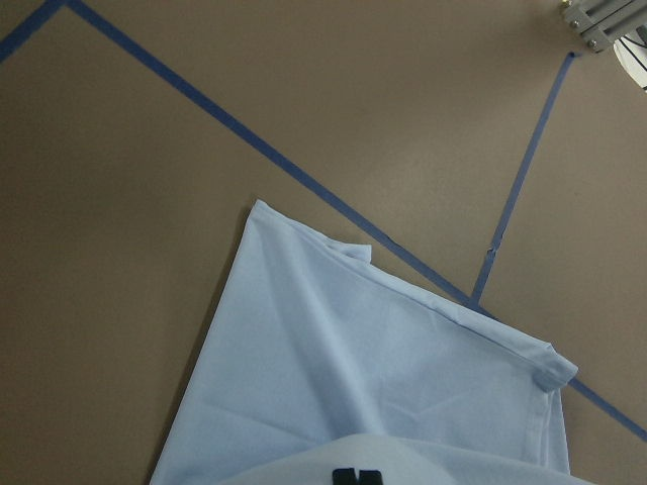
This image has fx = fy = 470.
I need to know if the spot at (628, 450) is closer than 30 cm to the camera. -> Nope
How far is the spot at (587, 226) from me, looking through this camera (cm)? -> 50.7 cm
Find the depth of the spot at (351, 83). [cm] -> 41.4 cm
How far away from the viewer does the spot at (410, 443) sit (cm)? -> 34.8 cm
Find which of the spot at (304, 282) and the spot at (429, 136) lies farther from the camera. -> The spot at (429, 136)
